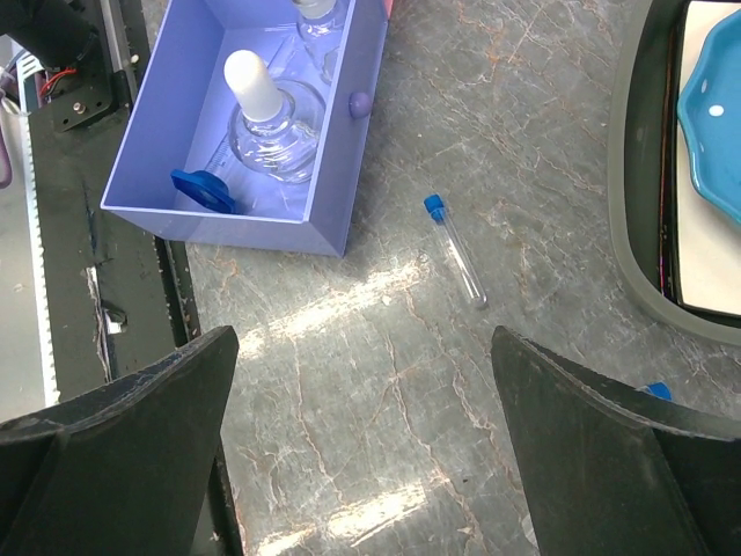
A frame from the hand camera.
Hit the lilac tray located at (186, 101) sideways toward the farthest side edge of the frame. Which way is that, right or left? right
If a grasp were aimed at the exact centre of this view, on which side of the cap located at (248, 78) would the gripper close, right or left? right
